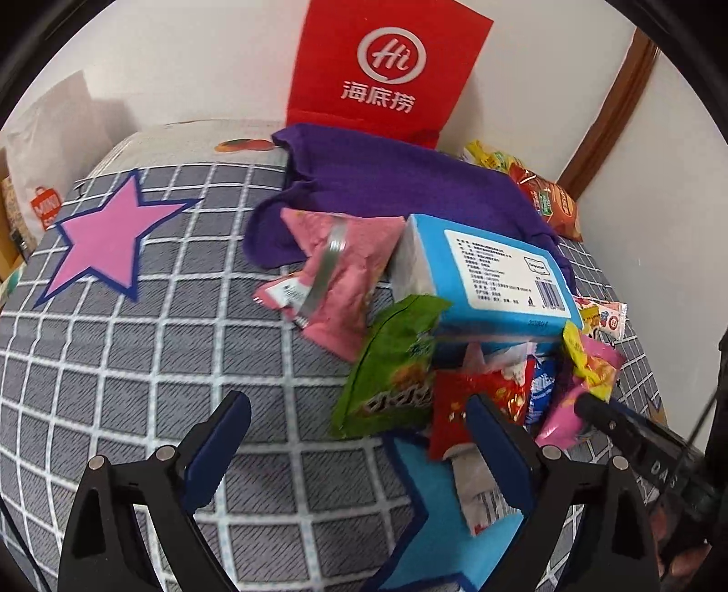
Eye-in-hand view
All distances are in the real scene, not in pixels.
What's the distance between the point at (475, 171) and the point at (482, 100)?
About 8.0 inches, straight-line.

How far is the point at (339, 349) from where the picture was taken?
About 6.7 inches from the camera.

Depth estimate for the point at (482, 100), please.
14.9 inches, roughly.

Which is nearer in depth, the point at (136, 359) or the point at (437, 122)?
The point at (136, 359) is closer to the camera.

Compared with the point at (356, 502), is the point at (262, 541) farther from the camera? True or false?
False.

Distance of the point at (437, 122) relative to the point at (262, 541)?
Approximately 18.7 inches.

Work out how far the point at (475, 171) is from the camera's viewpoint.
That's 14.1 inches.

